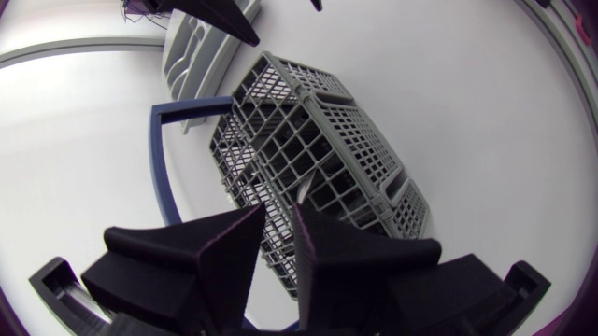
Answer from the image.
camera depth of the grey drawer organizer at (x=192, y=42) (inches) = 18.9
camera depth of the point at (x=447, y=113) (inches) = 7.0
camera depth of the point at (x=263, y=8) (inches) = 12.7
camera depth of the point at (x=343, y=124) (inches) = 6.9
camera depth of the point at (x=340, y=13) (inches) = 9.3
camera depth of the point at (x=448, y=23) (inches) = 6.0
